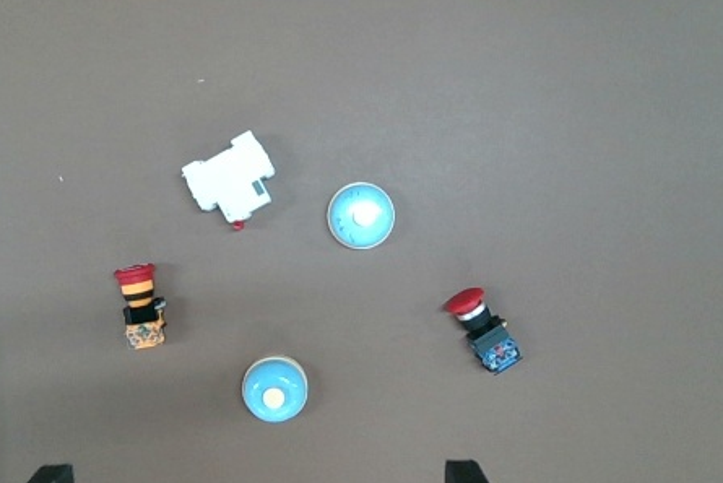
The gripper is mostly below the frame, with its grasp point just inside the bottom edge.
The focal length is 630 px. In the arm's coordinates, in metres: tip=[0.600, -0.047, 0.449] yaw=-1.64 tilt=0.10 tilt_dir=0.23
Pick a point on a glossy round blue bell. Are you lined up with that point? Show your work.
Glossy round blue bell: at (359, 213)
Going straight down, the gripper lands at: (300, 297)
Gap right in the picture ≈ 0.057 m
Gap up in the picture ≈ 0.079 m
Picture right, in the arm's axes = (cos(yaw), sin(yaw)) = (cos(-1.64), sin(-1.64)) = (-0.069, -0.998)
Picture up, in the arm's axes = (-sin(yaw), cos(yaw)) = (0.998, -0.069)
Move = gap right * picture right + gap up * picture up = 0.057 * (-0.069, -0.998) + 0.079 * (0.998, -0.069) = (0.075, -0.062) m
Target = tip + move = (0.600, -0.047) + (0.075, -0.062) = (0.675, -0.109) m
Length of the move = sqrt(0.075^2 + (-0.062)^2) = 0.097 m
Lined up (within 0.02 m)? 0.097 >= 0.02, so no
